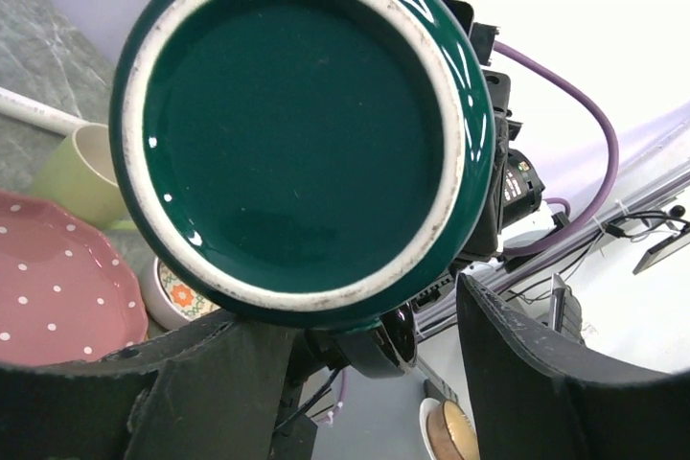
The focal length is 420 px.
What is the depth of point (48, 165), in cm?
37.4
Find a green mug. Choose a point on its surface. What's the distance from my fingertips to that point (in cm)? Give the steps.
Where the fingertips would meet: at (376, 281), depth ~ 14.9 cm
Green mug: at (303, 115), depth ~ 8.6 cm
Ahead = object depth - fingertip depth = 8.6 - 14.9 = -6.3 cm
Right of the fingertips ~ -1.3 cm
Down from the fingertips ~ -4.2 cm
Distance = sqrt(ahead**2 + right**2 + down**2) = sqrt((-6.3)**2 + (-1.3)**2 + (-4.2)**2) = 7.7 cm
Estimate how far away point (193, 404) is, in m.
0.068
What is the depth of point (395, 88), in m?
0.083
